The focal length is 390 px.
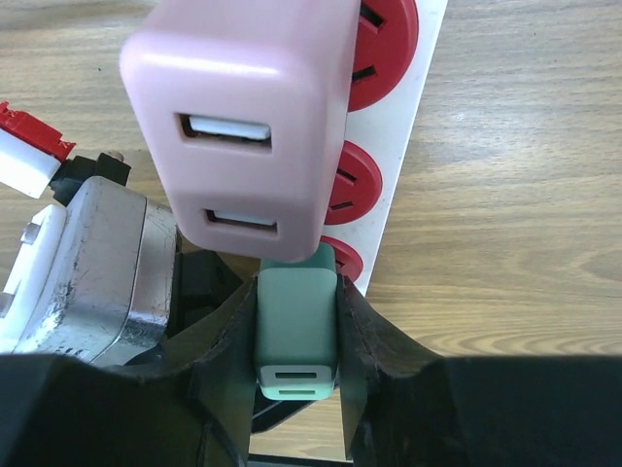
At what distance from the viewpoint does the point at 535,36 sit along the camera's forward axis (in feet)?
0.473

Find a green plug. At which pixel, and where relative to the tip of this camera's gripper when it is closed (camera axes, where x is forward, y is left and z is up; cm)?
(296, 330), offset (-3.0, 0.0, -1.0)

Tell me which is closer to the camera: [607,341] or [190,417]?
[190,417]

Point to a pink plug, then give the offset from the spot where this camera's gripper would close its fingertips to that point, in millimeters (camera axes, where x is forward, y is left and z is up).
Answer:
[243,126], offset (-87, 6, 37)

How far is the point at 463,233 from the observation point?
20.1cm

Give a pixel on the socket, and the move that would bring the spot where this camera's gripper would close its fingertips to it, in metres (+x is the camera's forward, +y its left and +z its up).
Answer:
(387, 139), offset (-0.023, -0.030, 0.051)

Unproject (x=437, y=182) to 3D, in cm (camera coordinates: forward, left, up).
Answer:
(18.5, -6.0, 2.6)

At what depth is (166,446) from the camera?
61 mm

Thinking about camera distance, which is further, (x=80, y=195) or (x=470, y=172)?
(x=470, y=172)

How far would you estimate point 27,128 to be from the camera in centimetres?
10.2

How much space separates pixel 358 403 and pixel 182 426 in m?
0.035

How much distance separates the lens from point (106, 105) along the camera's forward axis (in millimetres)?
181

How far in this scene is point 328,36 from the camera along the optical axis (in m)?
0.061

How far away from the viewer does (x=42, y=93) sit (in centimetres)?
18.1

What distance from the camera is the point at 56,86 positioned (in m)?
0.178

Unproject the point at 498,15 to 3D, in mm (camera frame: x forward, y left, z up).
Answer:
(141, -69, 82)

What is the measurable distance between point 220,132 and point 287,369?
0.253 ft

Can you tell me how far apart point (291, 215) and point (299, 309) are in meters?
0.053

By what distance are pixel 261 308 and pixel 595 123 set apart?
6.20 inches

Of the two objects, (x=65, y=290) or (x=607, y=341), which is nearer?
(x=65, y=290)
